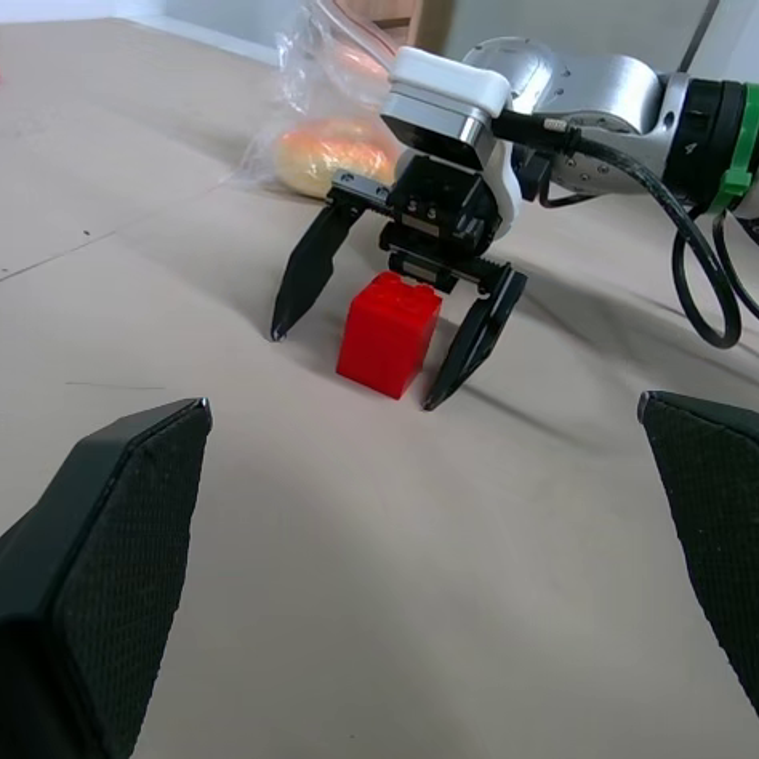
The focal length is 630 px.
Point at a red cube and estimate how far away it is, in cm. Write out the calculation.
Position in the image: (391, 321)
Edge pixels: (367, 384), (406, 282)
Apparent size = √((406 − 367)² + (384 − 282)²) = 109 px
Real size ≈ 4.7 cm
Distance from the camera = focal length × real size / apparent size = 630 × 4.7 / 109 = 27.2 cm
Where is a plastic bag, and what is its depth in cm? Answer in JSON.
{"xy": [324, 128], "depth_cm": 42.3}
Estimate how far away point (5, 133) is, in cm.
42.7
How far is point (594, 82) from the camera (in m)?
0.28
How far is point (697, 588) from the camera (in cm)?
8.6
